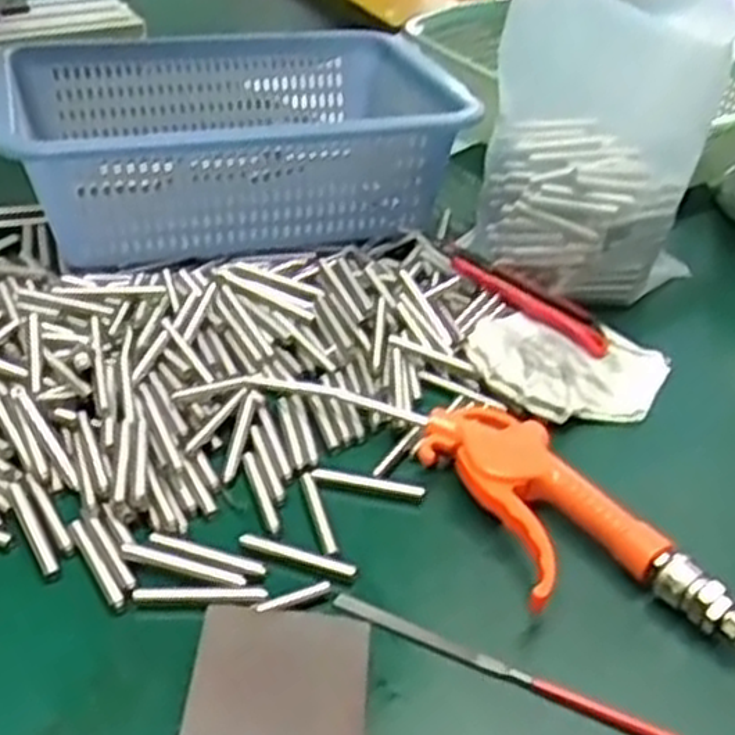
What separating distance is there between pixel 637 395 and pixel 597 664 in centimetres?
20.0

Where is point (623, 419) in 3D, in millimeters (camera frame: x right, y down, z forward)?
(150, 31, 590)

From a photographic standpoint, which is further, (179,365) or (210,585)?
(179,365)

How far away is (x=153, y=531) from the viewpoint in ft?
1.608

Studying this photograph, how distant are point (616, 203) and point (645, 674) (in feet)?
0.980

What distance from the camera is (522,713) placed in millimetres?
417

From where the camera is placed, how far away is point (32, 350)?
1.861ft

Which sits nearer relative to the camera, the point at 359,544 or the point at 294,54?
the point at 359,544

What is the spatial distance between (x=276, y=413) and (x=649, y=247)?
275mm

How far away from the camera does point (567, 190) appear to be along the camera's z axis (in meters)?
0.631

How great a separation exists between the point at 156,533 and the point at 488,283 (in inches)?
11.10

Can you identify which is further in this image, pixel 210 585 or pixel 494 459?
pixel 494 459

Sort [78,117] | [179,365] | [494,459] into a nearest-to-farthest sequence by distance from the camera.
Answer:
[494,459]
[179,365]
[78,117]

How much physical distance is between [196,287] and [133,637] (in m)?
0.257

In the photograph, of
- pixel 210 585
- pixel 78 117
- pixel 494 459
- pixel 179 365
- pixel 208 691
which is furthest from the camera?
pixel 78 117

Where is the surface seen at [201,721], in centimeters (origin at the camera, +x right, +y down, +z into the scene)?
(-6.2, 13.3, 38.2)

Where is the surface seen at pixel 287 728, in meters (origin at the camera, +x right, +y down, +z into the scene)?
(-0.030, 0.136, 0.381)

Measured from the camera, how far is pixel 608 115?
0.663 metres

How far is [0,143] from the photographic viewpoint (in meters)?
0.599

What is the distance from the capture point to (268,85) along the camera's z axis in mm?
825

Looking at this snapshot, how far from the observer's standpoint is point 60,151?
0.605m

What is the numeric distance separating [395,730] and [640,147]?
0.422 m

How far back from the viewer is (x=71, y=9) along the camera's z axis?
1.031 m
